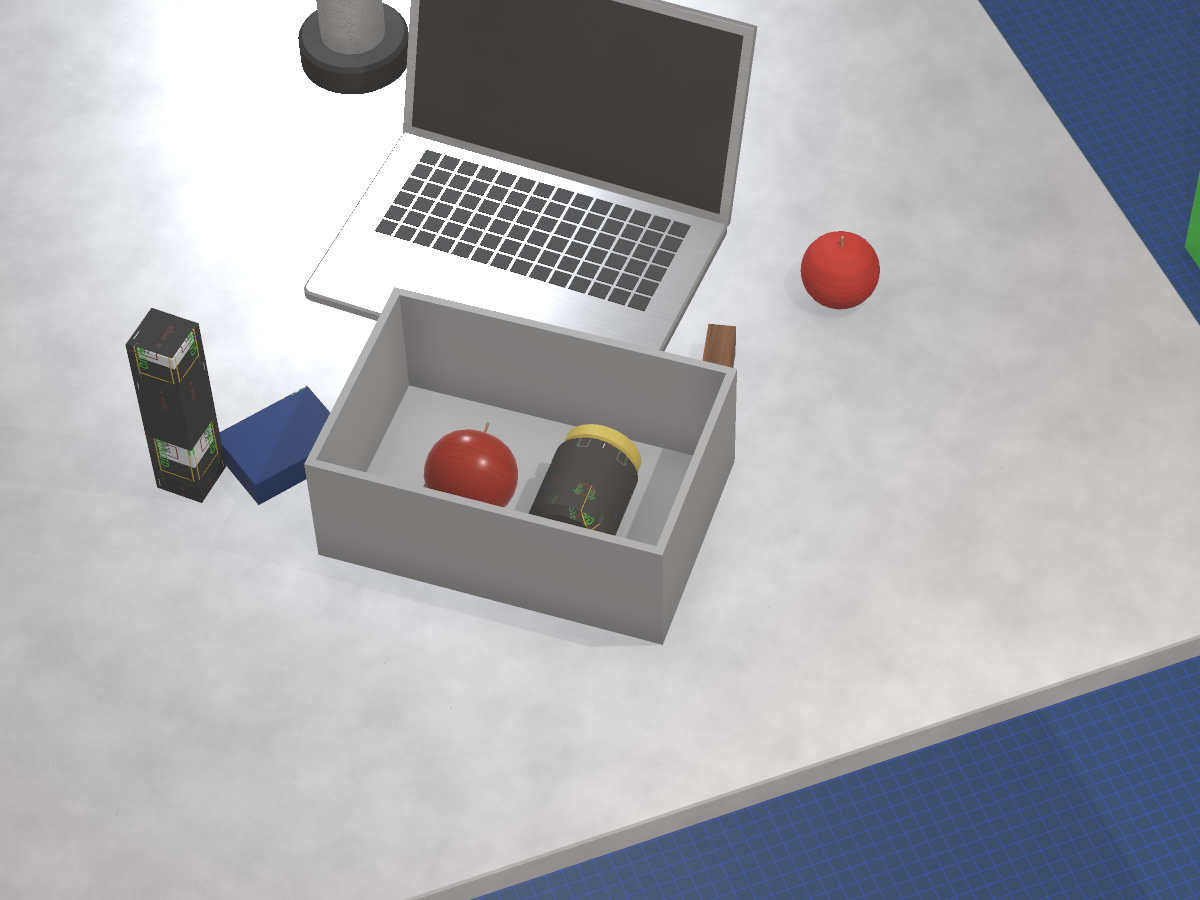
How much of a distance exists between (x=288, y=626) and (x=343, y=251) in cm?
40.6

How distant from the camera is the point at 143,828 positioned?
2242mm

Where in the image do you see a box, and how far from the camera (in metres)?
[274, 444], 2.446 metres

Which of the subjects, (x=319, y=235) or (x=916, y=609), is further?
(x=319, y=235)

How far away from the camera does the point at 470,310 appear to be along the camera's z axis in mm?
2413

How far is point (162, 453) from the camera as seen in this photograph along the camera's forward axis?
2409 millimetres

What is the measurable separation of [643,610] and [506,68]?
57.6 cm

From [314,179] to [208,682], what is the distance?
564mm

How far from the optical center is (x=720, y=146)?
257.7 centimetres

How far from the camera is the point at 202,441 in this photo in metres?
2.403

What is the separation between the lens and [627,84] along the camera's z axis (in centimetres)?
258.0

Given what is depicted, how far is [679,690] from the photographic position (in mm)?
2313

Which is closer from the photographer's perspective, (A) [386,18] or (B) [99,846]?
(B) [99,846]

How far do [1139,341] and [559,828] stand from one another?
0.702 meters

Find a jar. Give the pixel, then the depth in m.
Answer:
(590, 479), 2.356 m

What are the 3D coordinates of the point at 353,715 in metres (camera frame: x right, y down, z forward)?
(-0.196, 0.211, 2.304)

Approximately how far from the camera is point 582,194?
2644 millimetres

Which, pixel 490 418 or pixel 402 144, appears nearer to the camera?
pixel 490 418

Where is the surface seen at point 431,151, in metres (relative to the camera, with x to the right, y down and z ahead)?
(-0.156, -0.276, 2.682)
